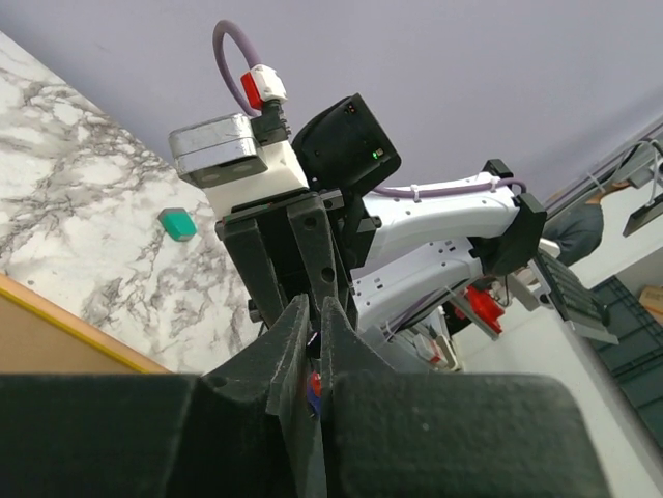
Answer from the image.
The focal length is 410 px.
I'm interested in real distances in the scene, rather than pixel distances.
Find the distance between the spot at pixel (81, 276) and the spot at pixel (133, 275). 6.6cm
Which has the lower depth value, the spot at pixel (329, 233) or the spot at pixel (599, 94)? The spot at pixel (329, 233)
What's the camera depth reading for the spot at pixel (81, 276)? 48.0cm
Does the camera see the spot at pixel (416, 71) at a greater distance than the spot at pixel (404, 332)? Nope
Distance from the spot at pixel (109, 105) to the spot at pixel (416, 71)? 54.6cm
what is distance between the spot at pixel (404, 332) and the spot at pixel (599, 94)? 62.5cm
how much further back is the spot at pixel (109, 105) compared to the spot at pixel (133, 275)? 18.7cm
